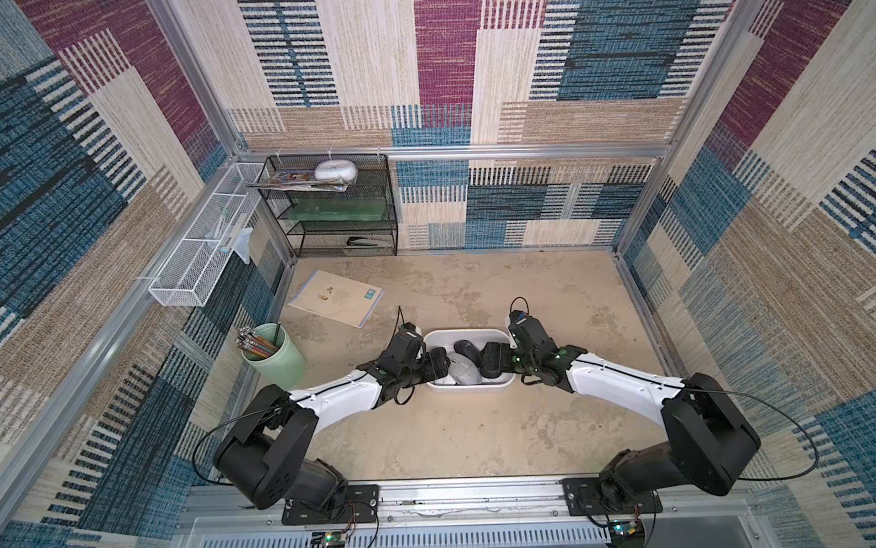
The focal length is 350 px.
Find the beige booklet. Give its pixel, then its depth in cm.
(342, 300), 109.7 cm
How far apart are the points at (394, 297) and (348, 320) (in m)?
0.157
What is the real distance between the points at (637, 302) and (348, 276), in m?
0.952
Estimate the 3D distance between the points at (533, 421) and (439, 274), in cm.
53.9
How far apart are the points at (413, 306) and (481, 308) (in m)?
0.211
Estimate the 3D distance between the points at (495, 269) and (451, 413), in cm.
51.2
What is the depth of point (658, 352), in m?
0.993
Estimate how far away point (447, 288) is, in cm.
113.2
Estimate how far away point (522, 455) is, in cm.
81.3
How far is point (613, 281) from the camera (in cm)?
114.7
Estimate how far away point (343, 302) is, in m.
1.092
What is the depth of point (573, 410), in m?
0.878
